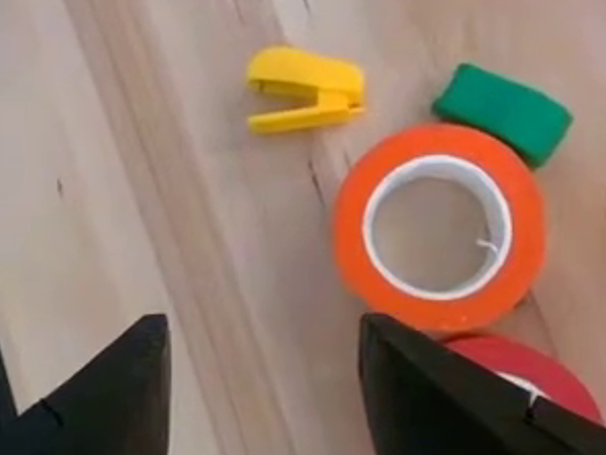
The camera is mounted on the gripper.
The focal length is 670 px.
Tell me how wide the orange tape roll at (x=458, y=156) is. Answer in cm. Tell me briefly. 5.9cm
What's the range from the camera to the orange tape roll at (x=458, y=156)? Answer in cm. Tell me briefly. About 19.5cm.
